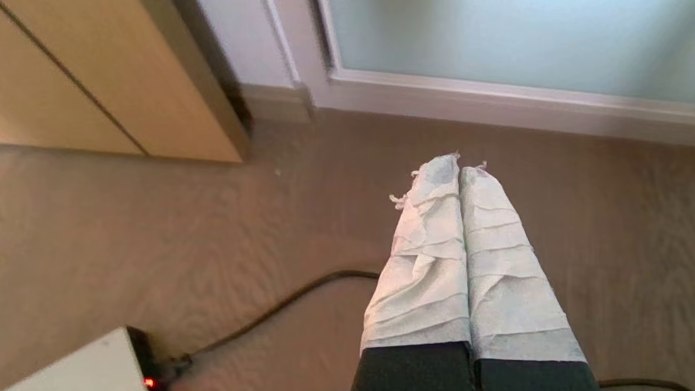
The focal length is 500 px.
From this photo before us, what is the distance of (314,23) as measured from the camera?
675 millimetres

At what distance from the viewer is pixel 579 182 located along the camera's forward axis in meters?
0.75

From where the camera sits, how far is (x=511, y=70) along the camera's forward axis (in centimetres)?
70.6

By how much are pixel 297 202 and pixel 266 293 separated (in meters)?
0.15

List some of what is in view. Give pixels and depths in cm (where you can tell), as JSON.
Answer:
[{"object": "beige wooden panel", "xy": [28, 44], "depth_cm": 60.3}, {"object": "black cable", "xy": [283, 302]}]

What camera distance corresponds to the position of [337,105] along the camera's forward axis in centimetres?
84.4

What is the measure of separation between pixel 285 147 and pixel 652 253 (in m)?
0.59

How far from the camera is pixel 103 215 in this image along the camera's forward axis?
2.669ft

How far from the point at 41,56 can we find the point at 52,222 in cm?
30.0

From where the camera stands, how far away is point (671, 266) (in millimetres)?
676

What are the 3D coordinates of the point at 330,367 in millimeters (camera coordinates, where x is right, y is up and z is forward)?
(-20, -230, 676)

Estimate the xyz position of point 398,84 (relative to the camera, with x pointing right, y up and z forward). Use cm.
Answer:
(8.2, 17.3, 77.6)

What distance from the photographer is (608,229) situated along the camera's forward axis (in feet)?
2.33

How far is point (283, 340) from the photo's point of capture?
700mm

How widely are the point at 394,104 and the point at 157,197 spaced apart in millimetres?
401
